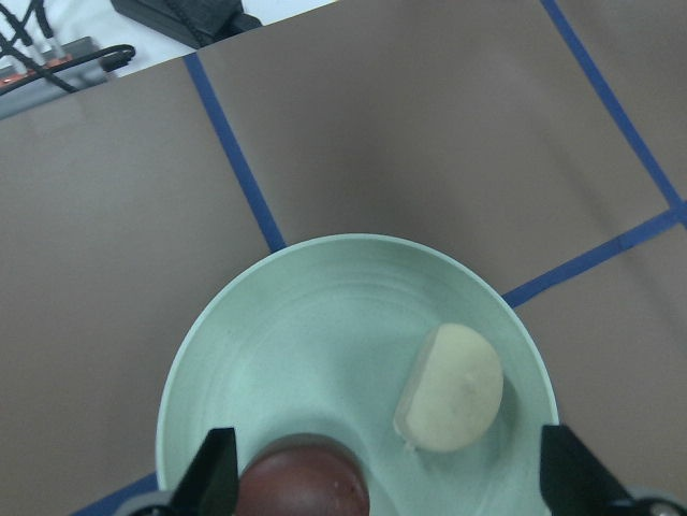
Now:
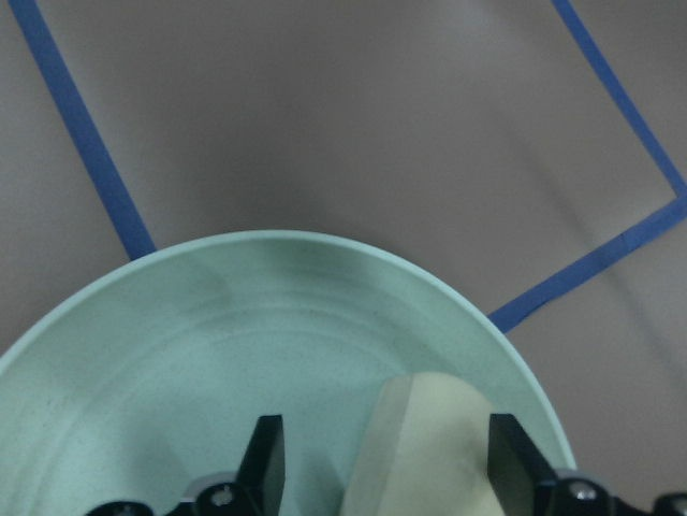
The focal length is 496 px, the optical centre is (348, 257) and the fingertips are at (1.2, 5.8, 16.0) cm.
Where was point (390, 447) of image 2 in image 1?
[427, 368]
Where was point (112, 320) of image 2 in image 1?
[263, 286]
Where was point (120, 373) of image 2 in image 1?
[267, 319]
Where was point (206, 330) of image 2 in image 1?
[316, 295]
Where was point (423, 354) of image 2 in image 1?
[454, 316]
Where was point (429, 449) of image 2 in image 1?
[451, 370]
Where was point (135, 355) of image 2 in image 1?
[275, 308]
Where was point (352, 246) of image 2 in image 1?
[411, 245]
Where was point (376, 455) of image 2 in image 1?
[416, 373]
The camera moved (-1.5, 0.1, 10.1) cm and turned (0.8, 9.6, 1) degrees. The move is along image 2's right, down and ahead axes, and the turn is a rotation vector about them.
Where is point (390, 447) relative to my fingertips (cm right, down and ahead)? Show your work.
In image 1: (427, 368)
Lens distortion: small
With the camera's turn undone = (427, 368) rotated by (-0.8, -9.6, -1) degrees = (345, 373)
Shift in y = 373 - 447 = -74 px
Pixels from centre = 373 - 257 = 116 px
Depth = (focal length * move down - pixels from centre * move ahead) / shift = (496 * 0.1 - 116 * 10.1) / (-74) = (49.6 - 1171.6) / (-74) = -1122 / (-74) = 15.2 cm
Right of the camera = (x - centre x) * depth / focal length = (390 - 348) * 15.2 / 496 = 1.3 cm
Down from the camera = (y - centre y) * depth / focal length = (447 - 257) * 15.2 / 496 = 5.8 cm
Offset = (right, down, depth) - fingertips = (1.3, 5.8, 15.2) - (1.2, 5.8, 16.0) = (0.1, 0.0, -0.8) cm
Would closing now pinch that exact spot? yes
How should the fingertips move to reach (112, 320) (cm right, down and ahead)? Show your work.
In image 1: (263, 286)
Lens distortion: small
With the camera's turn undone = (263, 286) rotated by (-0.8, -9.6, -1) degrees = (175, 297)
Shift in x = 175 - 112 = 63 px
Pixels from centre = 175 - 348 = -173 px
Depth = (focal length * move right - pixels from centre * move ahead) / shift = (496 * (-1.5) - (-173) * 10.1) / 63 = (-744 - (-1747.3)) / 63 = 1003.3 / 63 = 15.9 cm
Right of the camera = (x - centre x) * depth / focal length = (112 - 348) * 15.9 / 496 = -7.6 cm
Down from the camera = (y - centre y) * depth / focal length = (320 - 257) * 15.9 / 496 = 2.0 cm
Offset = (right, down, depth) - fingertips = (-7.6, 2.0, 15.9) - (1.2, 5.8, 16.0) = (-8.8, -3.8, -0.1) cm
Would closing now pinch that exact spot? no
